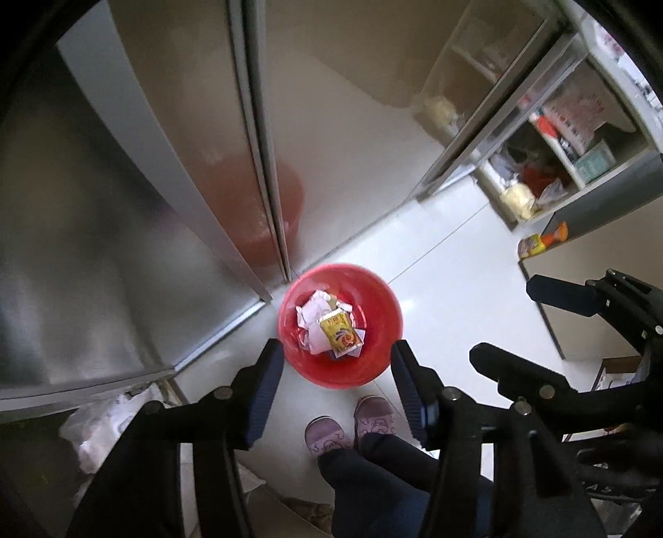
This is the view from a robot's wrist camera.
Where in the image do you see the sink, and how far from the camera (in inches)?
There isn't a sink in this view.

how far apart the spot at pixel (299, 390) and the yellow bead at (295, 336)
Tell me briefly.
I can't answer that: there isn't a yellow bead in the photo.

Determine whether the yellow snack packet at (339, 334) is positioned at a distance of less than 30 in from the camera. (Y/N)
Y

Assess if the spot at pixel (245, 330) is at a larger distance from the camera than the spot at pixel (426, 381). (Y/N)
Y

